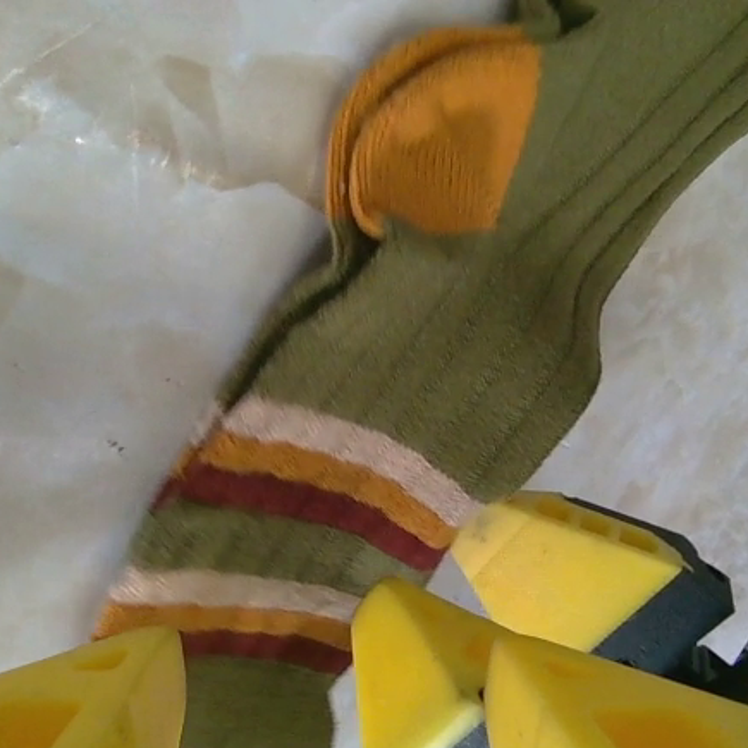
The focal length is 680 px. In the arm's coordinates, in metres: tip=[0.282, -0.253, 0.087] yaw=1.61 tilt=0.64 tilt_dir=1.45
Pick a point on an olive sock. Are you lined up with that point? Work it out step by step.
Olive sock: pixel (480, 327)
Spot straight below the gripper: (135, 435)
Offset right in the image ≈ 0.082 m
Offset up in the image ≈ 0.011 m
Image right, in the arm's axes = (cos(yaw), sin(yaw)) = (cos(1.61), sin(1.61)) = (-0.039, 0.999)
Image up, in the arm's axes = (-sin(yaw), cos(yaw)) = (-0.999, -0.039)
Move = offset right × image right + offset up × image up = 0.082 × (-0.039, 0.999) + 0.011 × (-0.999, -0.039) = (-0.014, 0.081) m
Goal = tip + move = (0.282, -0.253) + (-0.014, 0.081) = (0.268, -0.172) m
Distance to move = √((-0.014)² + 0.081²) = 0.082 m
Lined up (within 0.02 m)? 0.082 ≥ 0.02, so no
